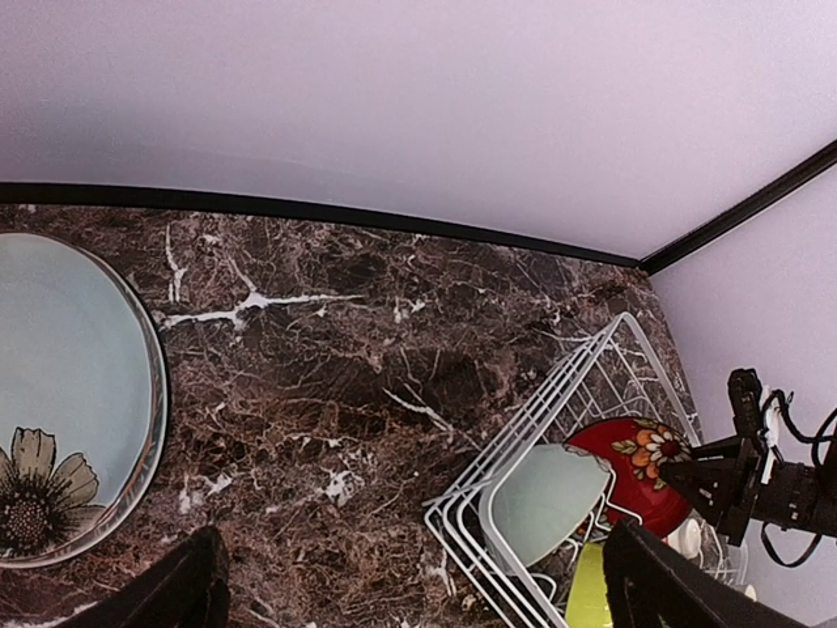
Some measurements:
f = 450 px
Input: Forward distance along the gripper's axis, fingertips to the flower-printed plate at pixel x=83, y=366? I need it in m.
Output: 0.120m
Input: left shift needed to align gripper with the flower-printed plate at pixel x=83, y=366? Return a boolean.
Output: true
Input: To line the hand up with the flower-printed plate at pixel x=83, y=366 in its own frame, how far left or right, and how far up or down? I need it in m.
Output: 0.193m left / 0.027m down
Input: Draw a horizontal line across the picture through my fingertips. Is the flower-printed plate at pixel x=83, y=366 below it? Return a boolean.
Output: false
